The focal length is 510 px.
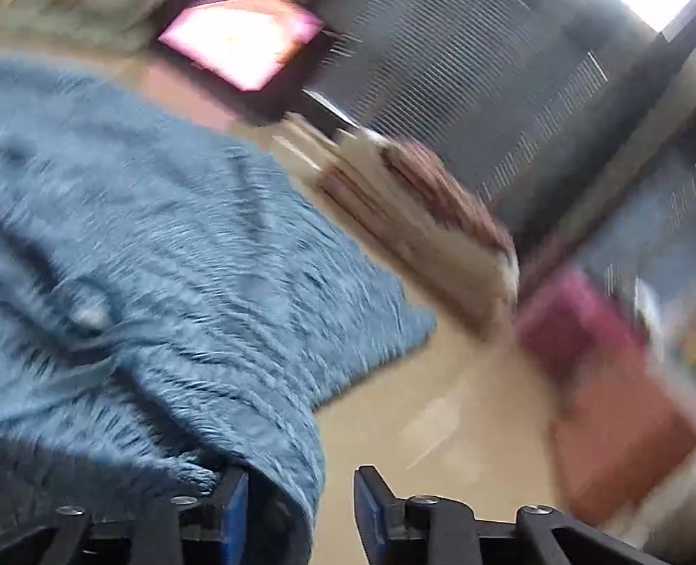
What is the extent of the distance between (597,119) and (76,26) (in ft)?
2.669

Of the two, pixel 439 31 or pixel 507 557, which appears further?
pixel 439 31

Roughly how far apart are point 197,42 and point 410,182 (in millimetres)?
426

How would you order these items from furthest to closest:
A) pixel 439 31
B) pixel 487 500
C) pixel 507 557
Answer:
1. pixel 439 31
2. pixel 487 500
3. pixel 507 557

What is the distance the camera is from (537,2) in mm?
794

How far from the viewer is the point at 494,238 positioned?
0.575 metres

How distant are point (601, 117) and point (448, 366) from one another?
26.20 inches

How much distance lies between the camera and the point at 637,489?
13.09 inches

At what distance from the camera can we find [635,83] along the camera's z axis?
78.0 cm

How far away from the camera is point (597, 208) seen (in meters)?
0.824

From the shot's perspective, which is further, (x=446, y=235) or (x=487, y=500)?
(x=446, y=235)

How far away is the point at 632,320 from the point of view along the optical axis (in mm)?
633

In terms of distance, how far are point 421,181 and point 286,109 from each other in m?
0.311

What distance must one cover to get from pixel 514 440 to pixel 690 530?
0.542 feet

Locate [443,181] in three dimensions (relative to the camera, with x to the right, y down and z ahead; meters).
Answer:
(0.109, -0.115, 0.573)

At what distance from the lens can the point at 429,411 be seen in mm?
316

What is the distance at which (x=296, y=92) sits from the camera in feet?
2.503

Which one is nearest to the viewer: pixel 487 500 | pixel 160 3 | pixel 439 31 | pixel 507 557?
pixel 507 557

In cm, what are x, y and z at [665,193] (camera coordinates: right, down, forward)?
(58.4, -18.1, 81.8)

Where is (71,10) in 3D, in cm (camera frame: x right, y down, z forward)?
(-32.6, -34.9, 50.6)

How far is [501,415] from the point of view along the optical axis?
0.412m

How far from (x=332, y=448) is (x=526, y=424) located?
292 millimetres

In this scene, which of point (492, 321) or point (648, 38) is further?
point (648, 38)
